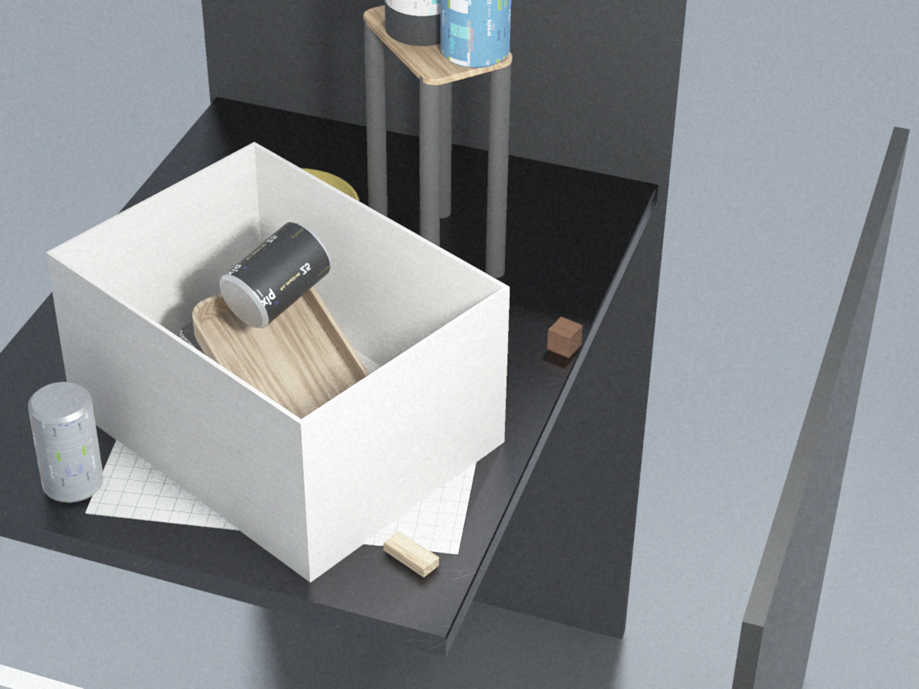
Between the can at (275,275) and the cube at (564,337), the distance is 37 centimeters.
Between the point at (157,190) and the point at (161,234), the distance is 38 centimeters.
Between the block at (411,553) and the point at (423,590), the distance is 4 centimeters.
